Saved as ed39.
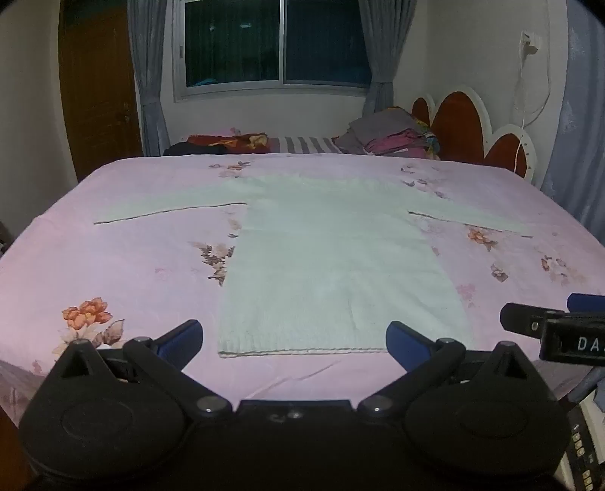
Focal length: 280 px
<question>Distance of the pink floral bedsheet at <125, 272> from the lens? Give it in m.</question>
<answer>Around 0.41m</answer>
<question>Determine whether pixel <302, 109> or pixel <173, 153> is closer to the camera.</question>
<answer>Pixel <173, 153></answer>
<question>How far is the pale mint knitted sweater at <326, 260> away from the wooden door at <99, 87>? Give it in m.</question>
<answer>Around 2.45m</answer>
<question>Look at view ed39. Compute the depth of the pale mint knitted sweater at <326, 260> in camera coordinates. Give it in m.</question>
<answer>Around 0.46m</answer>
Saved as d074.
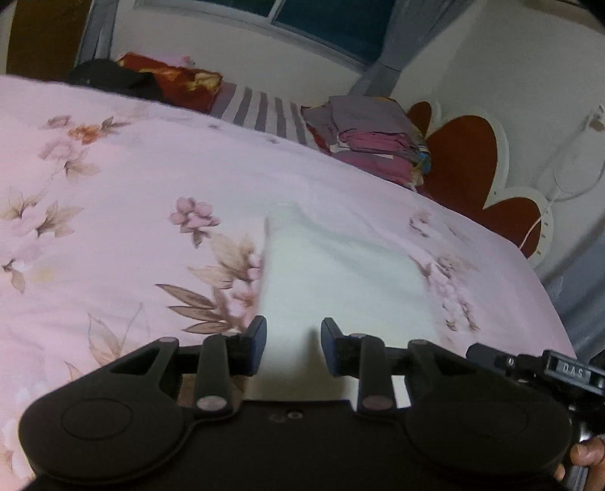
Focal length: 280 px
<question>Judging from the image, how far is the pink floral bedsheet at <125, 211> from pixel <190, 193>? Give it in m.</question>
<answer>Around 0.08m</answer>
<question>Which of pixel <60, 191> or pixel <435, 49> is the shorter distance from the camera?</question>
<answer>Pixel <60, 191></answer>
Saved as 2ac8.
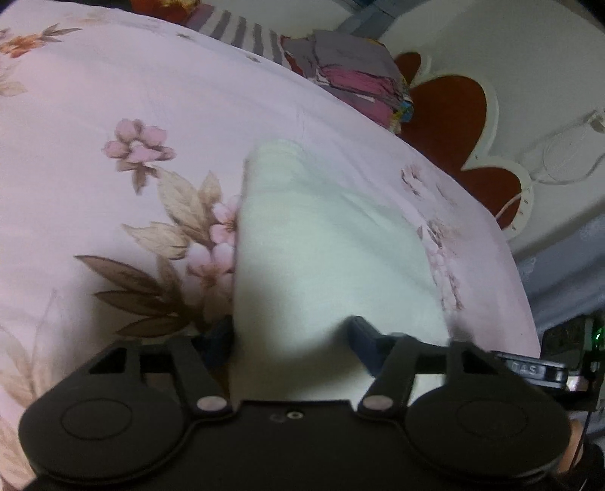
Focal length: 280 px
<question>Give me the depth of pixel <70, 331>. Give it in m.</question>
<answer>Around 0.10m</answer>
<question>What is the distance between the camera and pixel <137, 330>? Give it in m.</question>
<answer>Around 0.12m</answer>
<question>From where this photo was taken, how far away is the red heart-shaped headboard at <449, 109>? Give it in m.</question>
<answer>Around 1.10m</answer>
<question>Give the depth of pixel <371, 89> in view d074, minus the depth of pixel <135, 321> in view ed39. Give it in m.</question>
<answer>1.20m</answer>
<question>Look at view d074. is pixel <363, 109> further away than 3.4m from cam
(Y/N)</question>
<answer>N</answer>
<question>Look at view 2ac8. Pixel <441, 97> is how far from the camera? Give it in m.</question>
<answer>Around 1.13m</answer>
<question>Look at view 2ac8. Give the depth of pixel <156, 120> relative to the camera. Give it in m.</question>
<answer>Around 0.17m</answer>
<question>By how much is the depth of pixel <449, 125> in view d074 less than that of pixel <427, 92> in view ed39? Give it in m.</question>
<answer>0.50m</answer>
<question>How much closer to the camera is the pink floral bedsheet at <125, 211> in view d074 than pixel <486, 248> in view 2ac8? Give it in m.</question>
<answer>0.33m</answer>
